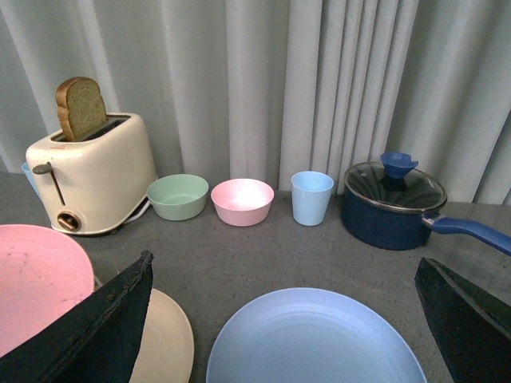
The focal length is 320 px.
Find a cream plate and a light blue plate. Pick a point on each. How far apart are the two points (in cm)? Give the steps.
Cream plate: at (164, 342), depth ≈ 36.6 cm
Light blue plate: at (314, 339), depth ≈ 38.3 cm
Difference across the image ≈ 17.7 cm
Depth difference = 38.3 - 36.6 = 1.7 cm
Distance = √(difference across the image² + depth difference²) = √(17.7² + 1.7²) = 17.8 cm
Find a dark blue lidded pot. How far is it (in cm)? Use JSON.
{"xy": [394, 204], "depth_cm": 49.3}
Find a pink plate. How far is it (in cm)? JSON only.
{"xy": [37, 279], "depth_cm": 33.2}
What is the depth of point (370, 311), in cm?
39.0
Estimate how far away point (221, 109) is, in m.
0.641
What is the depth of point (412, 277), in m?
0.479
